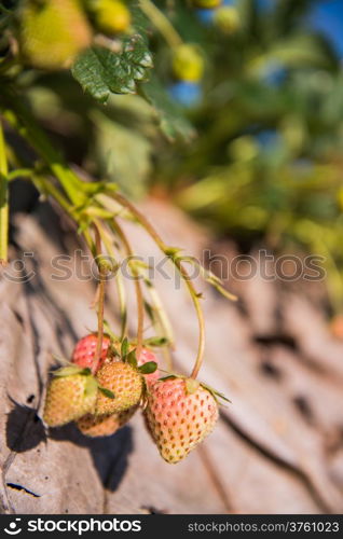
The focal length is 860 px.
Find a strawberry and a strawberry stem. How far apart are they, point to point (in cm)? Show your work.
Strawberry: pixel (179, 416), depth ≈ 31.5 cm
Strawberry stem: pixel (99, 302), depth ≈ 31.4 cm
Gap across the image ≈ 5.1 cm
Depth gap = 31.5 − 31.4 = 0.1 cm
Straight-line distance = √(gap across the image² + depth gap²) = √(5.1² + 0.1²) = 5.1 cm
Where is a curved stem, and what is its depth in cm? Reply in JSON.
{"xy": [180, 271], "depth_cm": 32.9}
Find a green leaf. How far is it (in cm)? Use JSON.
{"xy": [112, 68], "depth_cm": 32.2}
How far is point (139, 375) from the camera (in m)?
0.312
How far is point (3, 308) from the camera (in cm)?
35.5
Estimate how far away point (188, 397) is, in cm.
31.5
